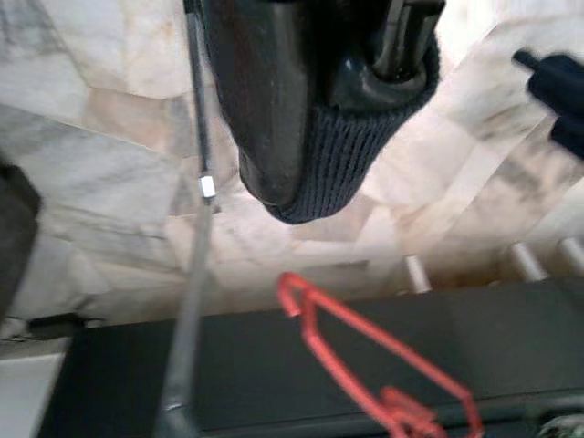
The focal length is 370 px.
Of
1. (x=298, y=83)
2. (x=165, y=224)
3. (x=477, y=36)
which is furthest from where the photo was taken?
(x=165, y=224)

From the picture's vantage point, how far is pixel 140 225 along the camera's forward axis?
3.786 feet

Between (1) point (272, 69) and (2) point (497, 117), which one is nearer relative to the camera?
(1) point (272, 69)

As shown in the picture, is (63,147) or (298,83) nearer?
(298,83)

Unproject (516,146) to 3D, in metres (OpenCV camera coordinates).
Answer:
(0.613, -0.187, 1.005)

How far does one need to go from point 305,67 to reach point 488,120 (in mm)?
1013

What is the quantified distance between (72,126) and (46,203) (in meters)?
0.270

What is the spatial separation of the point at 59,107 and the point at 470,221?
1.181m

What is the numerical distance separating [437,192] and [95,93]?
0.939 meters

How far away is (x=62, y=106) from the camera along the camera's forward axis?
0.890 meters

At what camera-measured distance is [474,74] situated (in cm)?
87.1

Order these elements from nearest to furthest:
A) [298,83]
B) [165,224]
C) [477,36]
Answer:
[298,83] < [477,36] < [165,224]

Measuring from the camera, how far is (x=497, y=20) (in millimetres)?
806

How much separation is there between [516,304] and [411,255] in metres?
0.310

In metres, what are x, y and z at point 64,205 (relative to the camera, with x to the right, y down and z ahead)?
(-0.649, -0.028, 1.061)

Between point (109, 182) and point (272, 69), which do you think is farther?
point (109, 182)

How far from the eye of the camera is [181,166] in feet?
3.357

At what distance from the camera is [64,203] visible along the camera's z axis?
3.470ft

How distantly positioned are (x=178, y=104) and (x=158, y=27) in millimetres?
176

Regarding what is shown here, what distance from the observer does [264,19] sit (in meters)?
0.086

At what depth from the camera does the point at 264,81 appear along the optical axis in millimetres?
98

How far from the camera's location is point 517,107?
3.055ft

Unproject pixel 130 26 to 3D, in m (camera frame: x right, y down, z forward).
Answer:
(-0.335, -0.394, 0.774)
